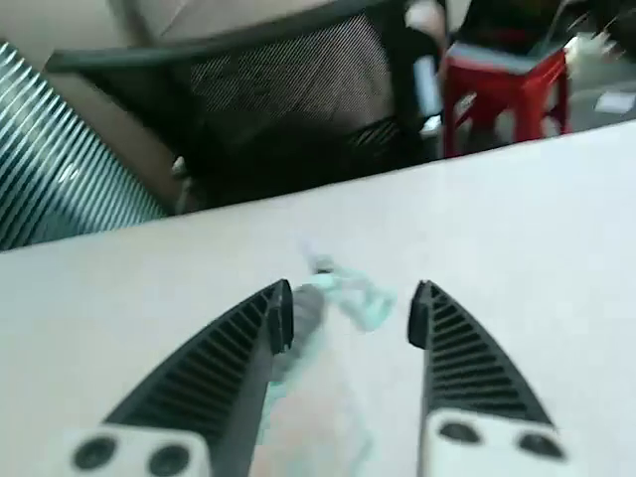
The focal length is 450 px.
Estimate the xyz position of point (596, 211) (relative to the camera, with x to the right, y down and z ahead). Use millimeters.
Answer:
(262, -27, 439)

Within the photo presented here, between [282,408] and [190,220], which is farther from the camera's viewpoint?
[190,220]

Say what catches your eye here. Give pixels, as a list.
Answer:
- black mesh chair (299, 89)
- red stool (506, 80)

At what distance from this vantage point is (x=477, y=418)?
81 mm

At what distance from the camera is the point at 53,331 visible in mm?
528

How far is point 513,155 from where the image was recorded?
0.519 metres

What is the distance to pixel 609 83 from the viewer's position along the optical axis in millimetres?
1611

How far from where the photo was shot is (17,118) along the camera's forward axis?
2.976ft

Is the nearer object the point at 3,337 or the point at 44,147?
the point at 3,337

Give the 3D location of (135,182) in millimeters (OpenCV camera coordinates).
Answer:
(-520, -152, 1212)

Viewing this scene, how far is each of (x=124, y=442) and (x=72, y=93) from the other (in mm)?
1177

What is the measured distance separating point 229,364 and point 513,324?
0.339 metres

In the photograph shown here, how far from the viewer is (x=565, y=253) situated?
417 mm

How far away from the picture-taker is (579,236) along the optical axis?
426 mm

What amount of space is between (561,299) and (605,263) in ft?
0.182

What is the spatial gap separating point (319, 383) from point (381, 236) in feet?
0.573

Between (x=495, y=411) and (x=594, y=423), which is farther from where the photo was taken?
(x=594, y=423)

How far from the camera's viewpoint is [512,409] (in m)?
0.088
